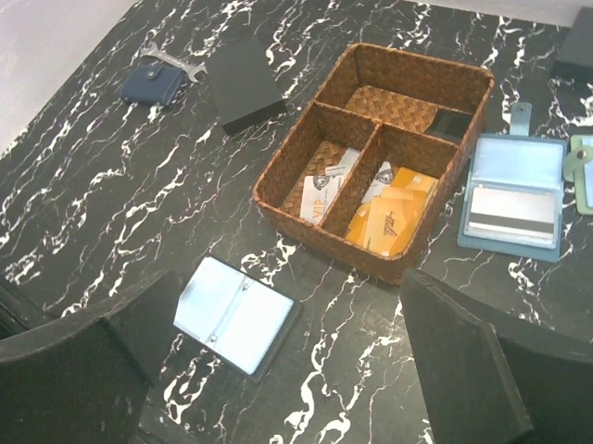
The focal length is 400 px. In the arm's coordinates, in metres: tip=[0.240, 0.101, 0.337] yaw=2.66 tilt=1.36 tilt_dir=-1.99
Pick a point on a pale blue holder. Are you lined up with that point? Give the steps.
Pale blue holder: at (518, 170)
Where the gripper would land if lowered vertically: (368, 379)
Error right in the picture ≈ 0.200 m
Error up in the picture ≈ 0.224 m
Picture right, in the arm's axes = (cos(yaw), sin(yaw)) = (cos(2.66), sin(2.66)) = (-0.886, 0.463)
Picture up, in the arm's axes = (-sin(yaw), cos(yaw)) = (-0.463, -0.886)
Move = error right × picture right + error up × picture up = 0.200 × (-0.886, 0.463) + 0.224 × (-0.463, -0.886) = (-0.281, -0.106) m
Target = tip + move = (0.240, 0.101) + (-0.281, -0.106) = (-0.041, -0.005) m
Distance to move = √((-0.281)² + (-0.106)²) = 0.300 m
Lined up (within 0.02 m)? 0.300 ≥ 0.02, so no
